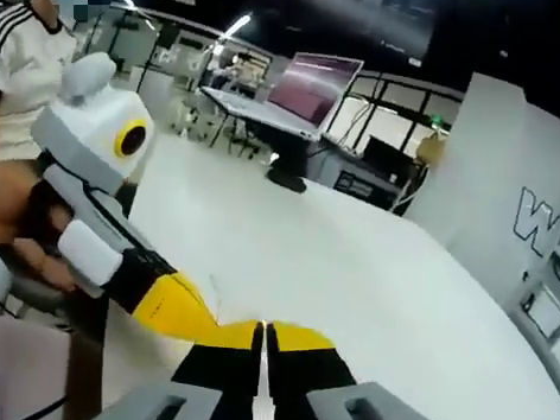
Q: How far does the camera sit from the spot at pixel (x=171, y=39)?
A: Looks like 253.6 centimetres.
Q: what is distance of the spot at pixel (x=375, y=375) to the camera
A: Close to 20.1 centimetres.
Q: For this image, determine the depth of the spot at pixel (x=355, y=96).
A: 440.6 centimetres.
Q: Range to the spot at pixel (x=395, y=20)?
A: Approximately 45.8 centimetres.
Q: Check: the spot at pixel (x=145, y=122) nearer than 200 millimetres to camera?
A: yes
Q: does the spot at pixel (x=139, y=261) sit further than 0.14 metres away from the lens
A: no
